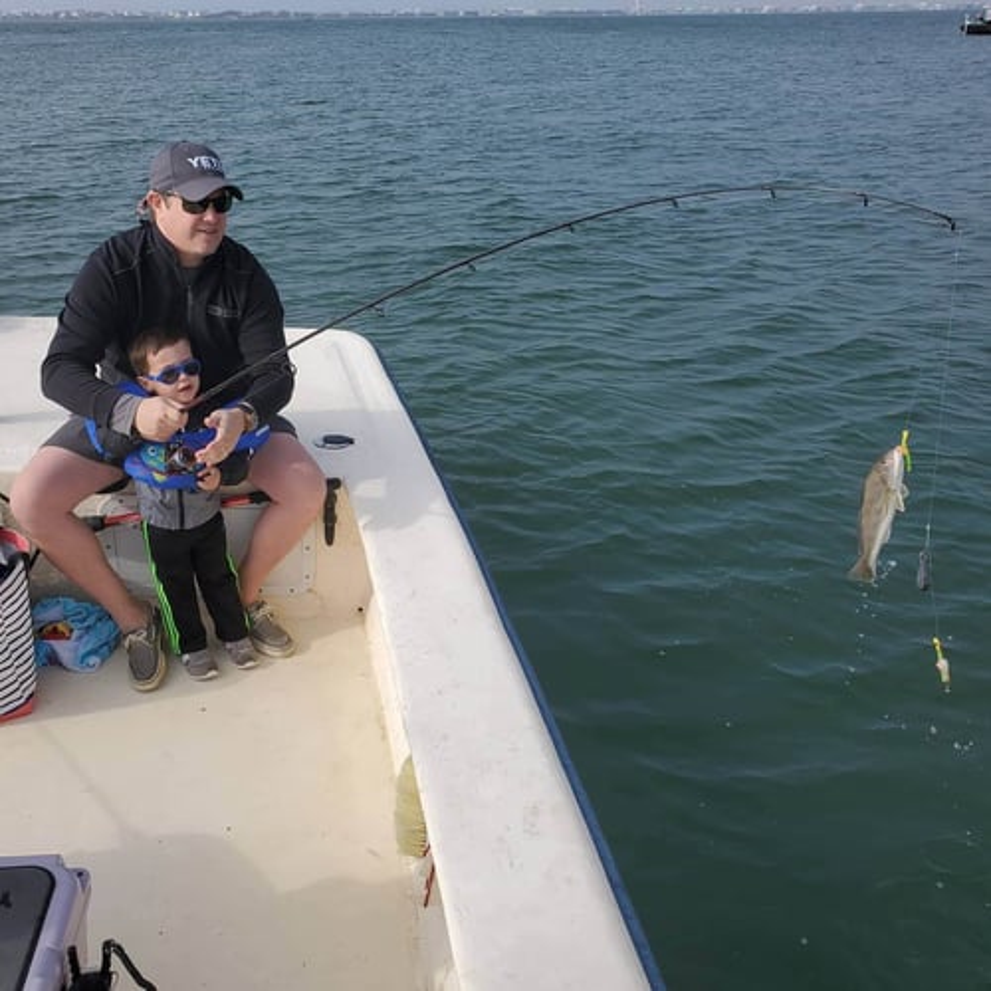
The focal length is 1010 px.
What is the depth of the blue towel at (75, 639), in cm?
315.2
